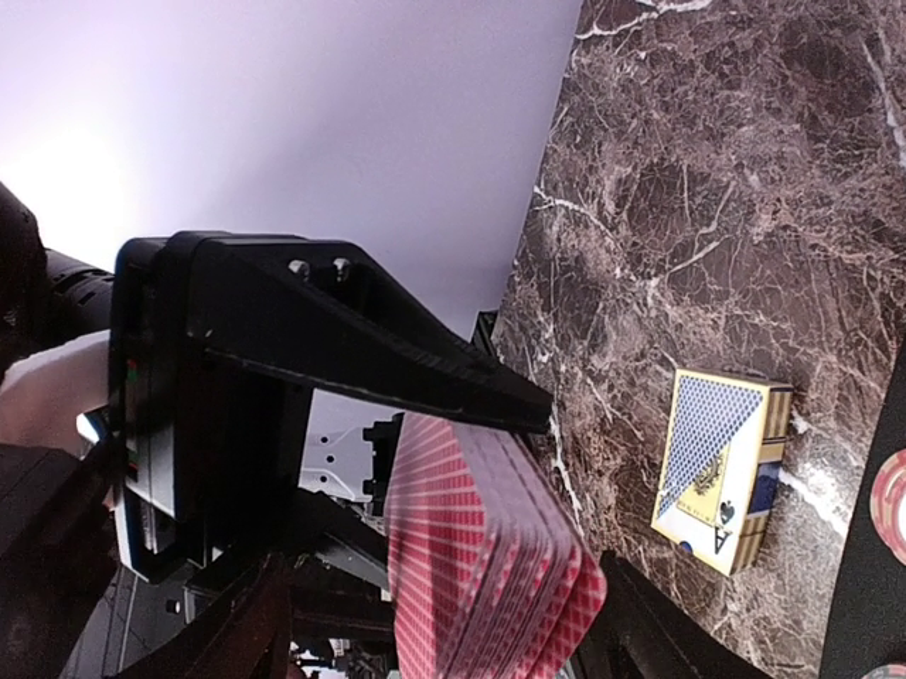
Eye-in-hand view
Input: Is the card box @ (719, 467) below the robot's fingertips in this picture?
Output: No
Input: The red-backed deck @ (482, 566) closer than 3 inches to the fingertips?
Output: Yes
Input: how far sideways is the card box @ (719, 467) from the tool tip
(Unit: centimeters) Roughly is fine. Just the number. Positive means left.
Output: -13
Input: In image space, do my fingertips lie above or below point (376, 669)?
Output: Above
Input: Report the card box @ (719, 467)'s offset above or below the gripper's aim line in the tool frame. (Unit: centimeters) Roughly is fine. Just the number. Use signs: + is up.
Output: -5
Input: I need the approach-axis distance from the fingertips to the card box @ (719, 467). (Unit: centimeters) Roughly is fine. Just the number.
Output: 9
